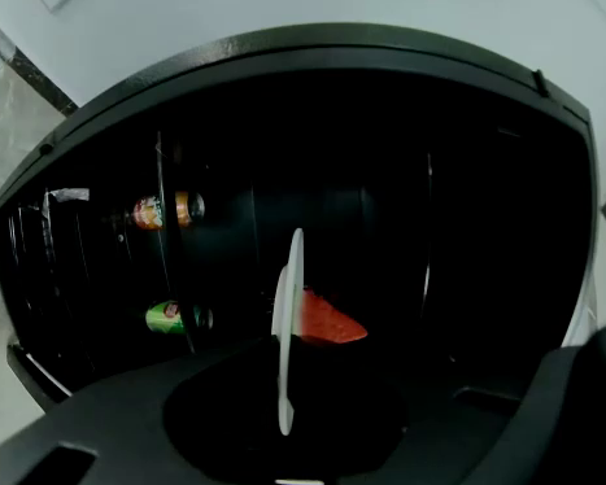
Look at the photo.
(1) Hey, which is nearer the camera, the green can at column 169, row 318 or the surface at column 188, row 78?
Solution: The surface at column 188, row 78
(2) Find the depth of the surface at column 239, row 213. Report lengths in cm. No need to be exact. Don't use digits.
Solution: Thirty-four centimetres
(3) Relative to the camera, is the surface at column 304, row 64 nearer than the surface at column 197, row 209? (yes/no)
Solution: Yes
(4) How far from the camera would you say the surface at column 323, row 197 is in cm? No need to be exact. Don't use digits.
Solution: Thirty-four centimetres
(5) please estimate depth for the surface at column 231, row 69
Report lengths in cm. No need to be exact. Don't use digits.
Solution: Eight centimetres
(6) What's the z-distance of the surface at column 257, row 61 from the camera in cm? No need to be exact. Don't use digits.
Solution: Eight centimetres
